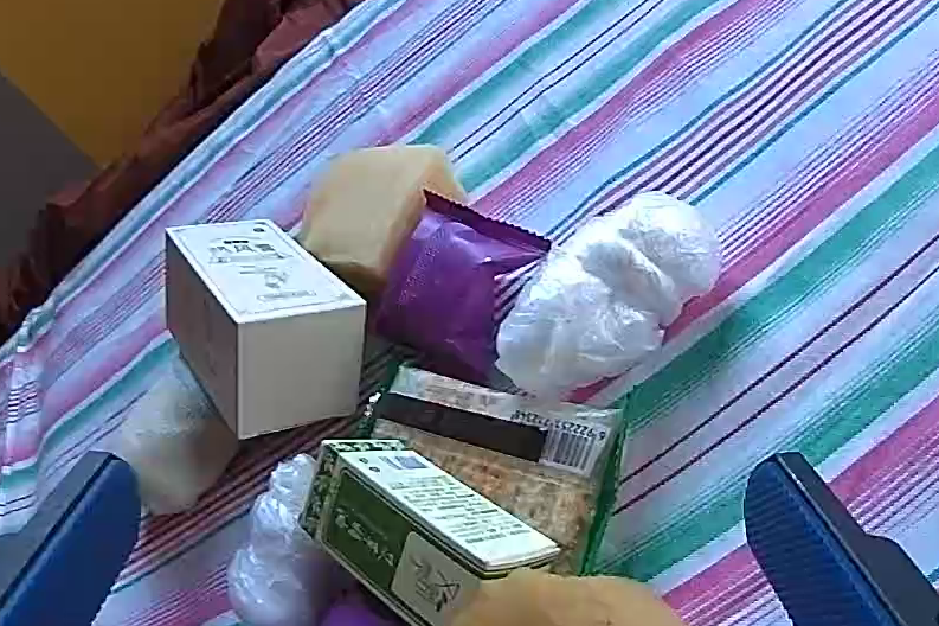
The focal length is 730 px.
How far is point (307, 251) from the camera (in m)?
0.303
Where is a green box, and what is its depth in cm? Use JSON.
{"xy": [428, 535], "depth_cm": 17.1}
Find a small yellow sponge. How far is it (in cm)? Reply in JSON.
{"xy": [380, 203], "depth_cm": 28.4}
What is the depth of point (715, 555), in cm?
17.5
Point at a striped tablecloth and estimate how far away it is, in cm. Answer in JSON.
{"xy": [919, 31], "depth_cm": 22.0}
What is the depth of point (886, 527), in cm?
15.1
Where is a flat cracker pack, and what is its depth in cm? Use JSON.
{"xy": [516, 446], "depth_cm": 20.4}
